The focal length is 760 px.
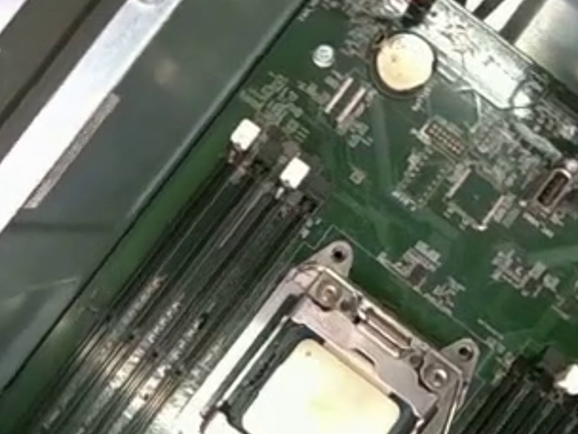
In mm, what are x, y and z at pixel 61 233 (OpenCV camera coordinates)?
(-58, 4, 191)

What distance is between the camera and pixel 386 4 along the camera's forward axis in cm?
26.5

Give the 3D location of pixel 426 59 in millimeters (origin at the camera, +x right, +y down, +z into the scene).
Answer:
(47, -54, 259)

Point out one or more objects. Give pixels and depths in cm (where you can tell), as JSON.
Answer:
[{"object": "thin wire locking lever", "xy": [445, 421]}, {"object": "cpu cover", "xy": [426, 366], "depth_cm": 25.8}]

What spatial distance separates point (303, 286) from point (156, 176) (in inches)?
2.45

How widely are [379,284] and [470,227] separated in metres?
0.038

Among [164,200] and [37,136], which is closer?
[37,136]

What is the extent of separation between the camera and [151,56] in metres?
0.119

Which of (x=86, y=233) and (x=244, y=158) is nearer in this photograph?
(x=86, y=233)

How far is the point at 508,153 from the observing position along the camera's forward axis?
0.870 ft

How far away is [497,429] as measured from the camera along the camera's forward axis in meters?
0.263

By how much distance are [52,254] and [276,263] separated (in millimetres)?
85

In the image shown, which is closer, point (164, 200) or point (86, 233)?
point (86, 233)

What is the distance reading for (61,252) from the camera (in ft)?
0.684

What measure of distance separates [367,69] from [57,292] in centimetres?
13.0

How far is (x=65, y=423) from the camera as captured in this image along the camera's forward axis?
0.259 metres

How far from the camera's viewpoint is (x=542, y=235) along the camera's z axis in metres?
0.265

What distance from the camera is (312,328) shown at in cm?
25.5
